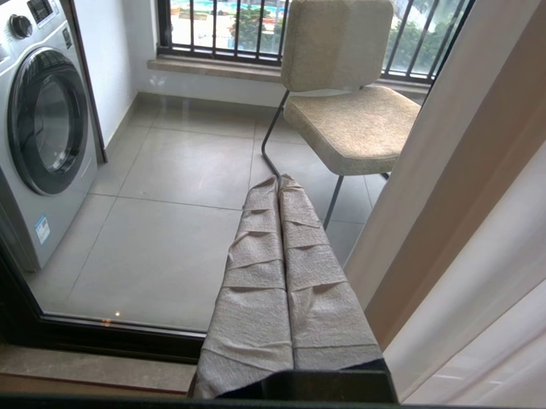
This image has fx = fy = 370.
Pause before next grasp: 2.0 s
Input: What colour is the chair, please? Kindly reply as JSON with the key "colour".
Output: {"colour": "beige"}
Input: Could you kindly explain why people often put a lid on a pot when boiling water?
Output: A lid keeps the heat in, so the water boils faster.
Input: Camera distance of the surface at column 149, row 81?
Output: ~1.86m
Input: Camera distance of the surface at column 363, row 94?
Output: ~1.63m
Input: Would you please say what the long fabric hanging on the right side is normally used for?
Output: Covering a window or door
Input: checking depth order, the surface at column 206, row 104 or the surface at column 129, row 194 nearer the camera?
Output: The surface at column 129, row 194
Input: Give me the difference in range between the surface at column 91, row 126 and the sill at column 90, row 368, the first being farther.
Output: ~0.41m
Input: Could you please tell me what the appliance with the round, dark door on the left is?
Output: A washing machine
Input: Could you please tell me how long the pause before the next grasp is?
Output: 2.0 s
